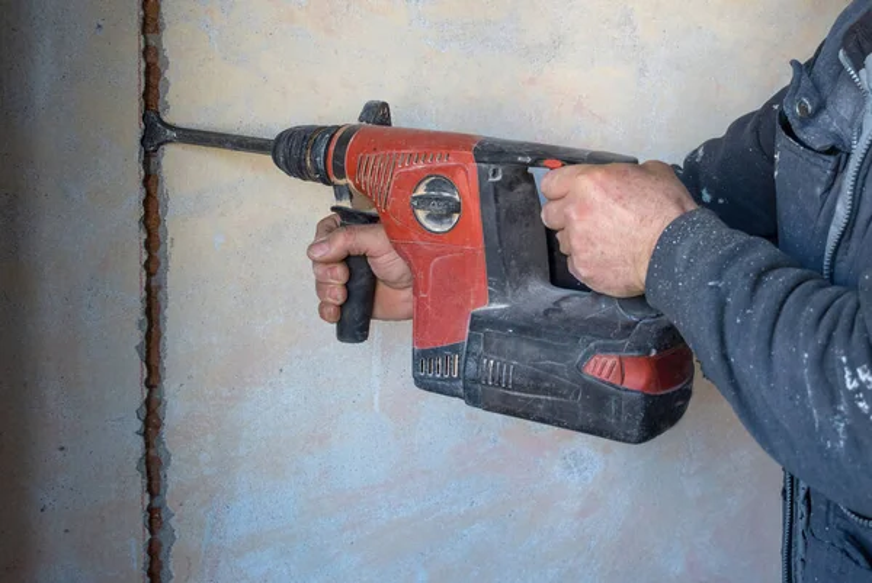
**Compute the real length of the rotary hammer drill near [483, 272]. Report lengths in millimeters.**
Around 510mm long.

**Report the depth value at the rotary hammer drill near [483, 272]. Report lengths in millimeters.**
The depth is 1115mm.

